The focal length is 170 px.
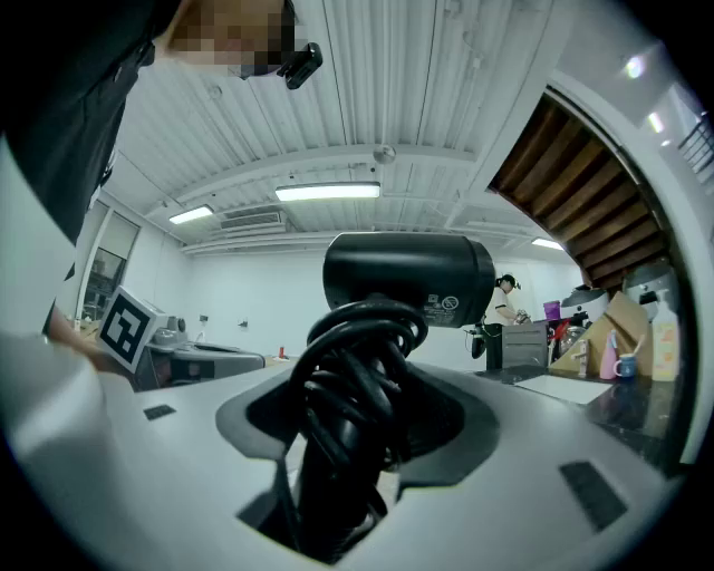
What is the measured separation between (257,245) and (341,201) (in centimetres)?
195.9

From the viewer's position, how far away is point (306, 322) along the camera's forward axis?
261.8 centimetres

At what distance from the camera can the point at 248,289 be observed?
2821mm

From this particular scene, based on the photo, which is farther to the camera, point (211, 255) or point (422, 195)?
point (211, 255)

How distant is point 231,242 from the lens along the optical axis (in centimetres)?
276.6

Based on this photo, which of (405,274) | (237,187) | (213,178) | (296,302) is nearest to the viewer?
(405,274)

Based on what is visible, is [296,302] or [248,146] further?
[296,302]

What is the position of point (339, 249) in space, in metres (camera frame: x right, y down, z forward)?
(-0.013, -0.022, 0.115)

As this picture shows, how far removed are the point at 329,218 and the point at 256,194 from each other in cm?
120.0

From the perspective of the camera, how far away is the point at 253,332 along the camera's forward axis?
2607 mm

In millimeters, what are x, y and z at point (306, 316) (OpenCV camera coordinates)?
(-842, 573, 2649)

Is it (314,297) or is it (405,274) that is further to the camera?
(314,297)

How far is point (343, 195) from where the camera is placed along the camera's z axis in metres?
1.758

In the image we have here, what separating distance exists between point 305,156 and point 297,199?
49.1 centimetres

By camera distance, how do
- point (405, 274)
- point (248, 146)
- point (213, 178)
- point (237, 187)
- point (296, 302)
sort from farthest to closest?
point (296, 302)
point (237, 187)
point (213, 178)
point (248, 146)
point (405, 274)

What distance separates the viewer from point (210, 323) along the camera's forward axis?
2.689 m

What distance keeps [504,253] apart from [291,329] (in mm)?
4197

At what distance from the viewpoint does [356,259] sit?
0.110 meters

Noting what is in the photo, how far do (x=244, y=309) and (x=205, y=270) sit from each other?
1547 millimetres

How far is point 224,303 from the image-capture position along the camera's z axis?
2773 millimetres

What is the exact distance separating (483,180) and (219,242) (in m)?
4.391

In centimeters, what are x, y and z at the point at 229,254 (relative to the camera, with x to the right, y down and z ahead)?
(-271.9, -55.6, 303.9)

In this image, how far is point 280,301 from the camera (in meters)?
2.731
